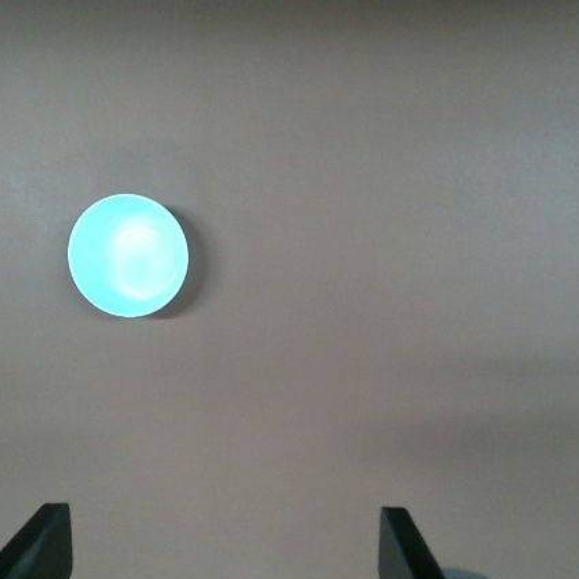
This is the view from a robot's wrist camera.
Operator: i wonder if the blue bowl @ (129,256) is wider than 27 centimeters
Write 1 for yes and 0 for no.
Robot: 0
